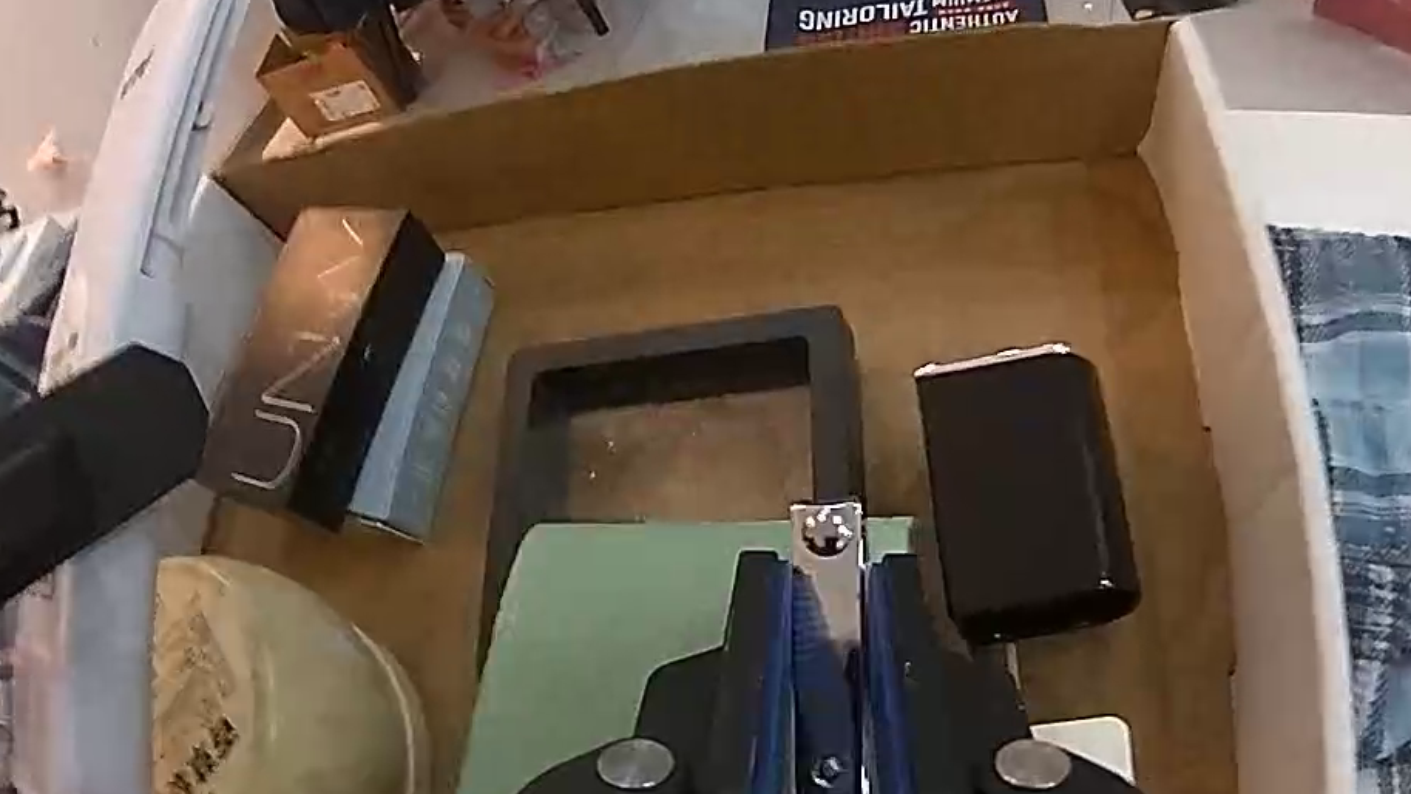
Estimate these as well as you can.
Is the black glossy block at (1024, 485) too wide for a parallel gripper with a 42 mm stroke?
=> No.
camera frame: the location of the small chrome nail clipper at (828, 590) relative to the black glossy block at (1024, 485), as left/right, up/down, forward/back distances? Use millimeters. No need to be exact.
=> Left: 30 mm, down: 9 mm, back: 24 mm.
